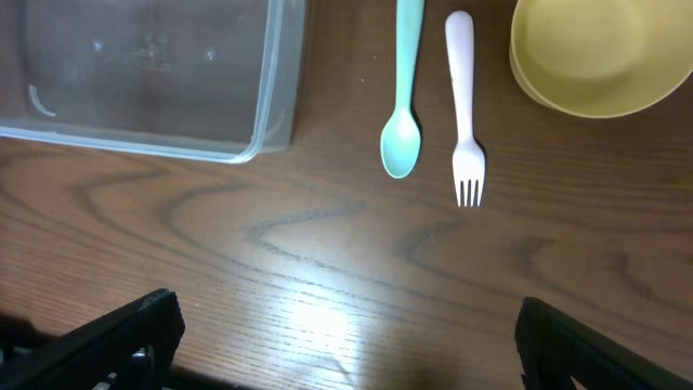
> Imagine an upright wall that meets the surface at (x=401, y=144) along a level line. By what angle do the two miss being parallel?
89°
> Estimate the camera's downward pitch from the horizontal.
80°
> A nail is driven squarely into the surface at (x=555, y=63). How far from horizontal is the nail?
87°
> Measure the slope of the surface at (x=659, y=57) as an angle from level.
72°
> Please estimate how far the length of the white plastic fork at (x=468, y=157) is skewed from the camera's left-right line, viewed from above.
86°
